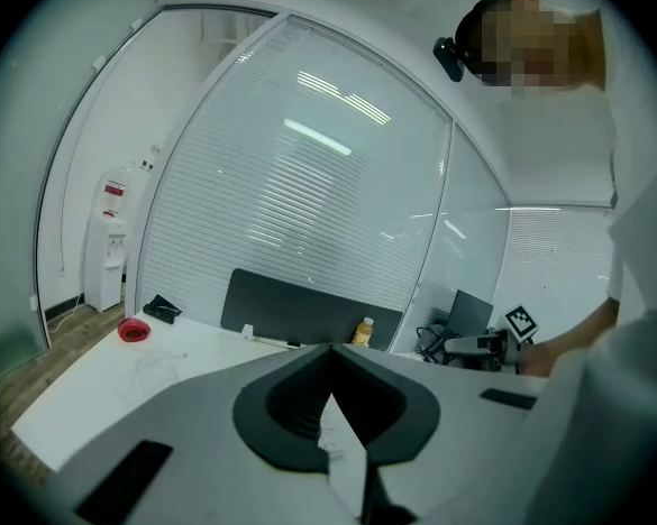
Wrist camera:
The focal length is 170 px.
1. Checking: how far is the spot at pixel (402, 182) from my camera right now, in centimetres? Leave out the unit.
70
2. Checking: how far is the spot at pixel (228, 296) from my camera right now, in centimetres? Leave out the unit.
53
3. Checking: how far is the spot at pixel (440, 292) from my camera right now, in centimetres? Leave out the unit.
89
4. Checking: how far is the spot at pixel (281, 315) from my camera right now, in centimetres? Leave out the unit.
59
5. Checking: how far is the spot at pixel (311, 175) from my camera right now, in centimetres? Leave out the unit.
57
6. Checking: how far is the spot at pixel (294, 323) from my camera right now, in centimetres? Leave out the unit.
62
